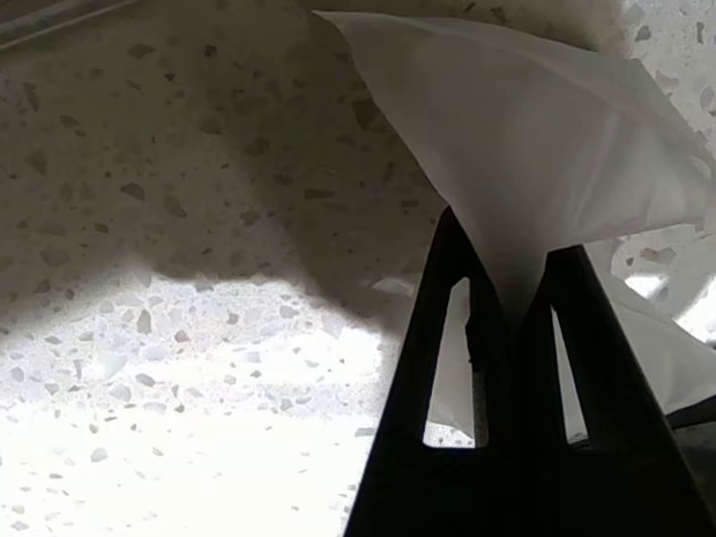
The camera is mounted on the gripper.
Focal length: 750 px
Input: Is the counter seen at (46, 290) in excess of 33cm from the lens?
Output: No
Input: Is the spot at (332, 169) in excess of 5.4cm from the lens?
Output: Yes
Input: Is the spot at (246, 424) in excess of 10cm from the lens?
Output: Yes
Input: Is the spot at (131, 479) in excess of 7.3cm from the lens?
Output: Yes
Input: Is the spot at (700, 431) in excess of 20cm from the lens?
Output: No
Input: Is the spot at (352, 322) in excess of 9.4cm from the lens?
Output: Yes
